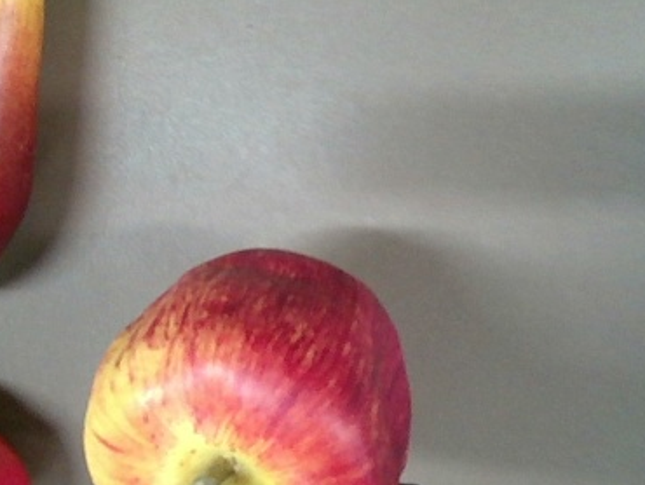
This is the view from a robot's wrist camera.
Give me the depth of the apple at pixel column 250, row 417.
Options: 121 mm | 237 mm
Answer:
121 mm
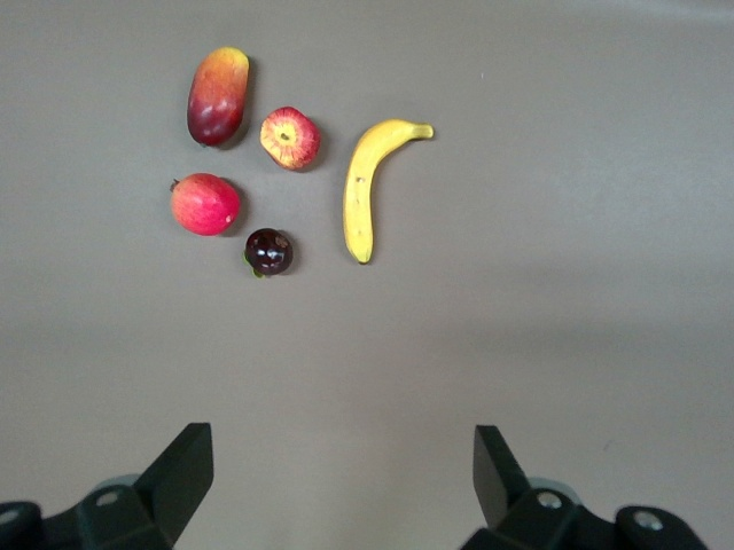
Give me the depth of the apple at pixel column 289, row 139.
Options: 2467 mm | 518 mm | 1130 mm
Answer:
518 mm
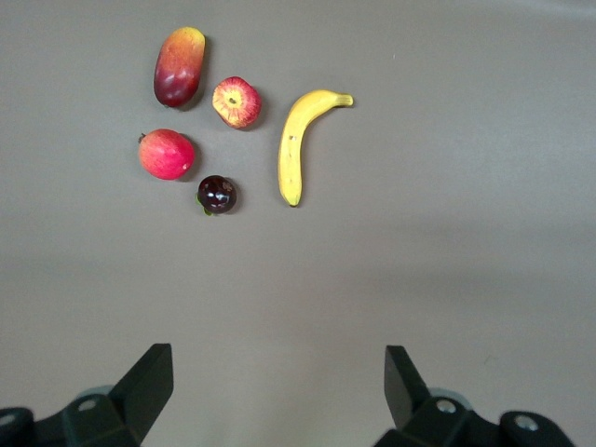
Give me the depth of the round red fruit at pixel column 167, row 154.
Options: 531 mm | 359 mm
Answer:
531 mm
